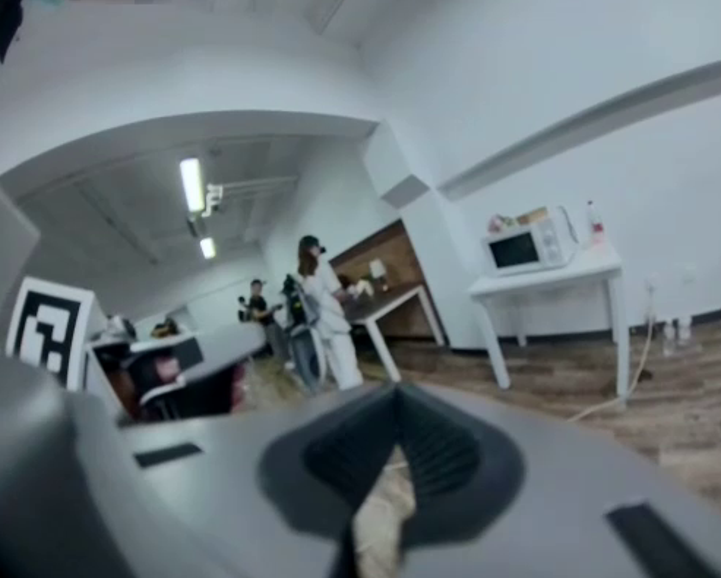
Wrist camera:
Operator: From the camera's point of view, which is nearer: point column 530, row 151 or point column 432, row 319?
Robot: point column 530, row 151
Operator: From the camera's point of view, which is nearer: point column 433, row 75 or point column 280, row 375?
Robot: point column 433, row 75
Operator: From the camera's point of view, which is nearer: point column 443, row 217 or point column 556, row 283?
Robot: point column 556, row 283
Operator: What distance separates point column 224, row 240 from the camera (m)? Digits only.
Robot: 5.43
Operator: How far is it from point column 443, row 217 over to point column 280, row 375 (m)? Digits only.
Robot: 3.48
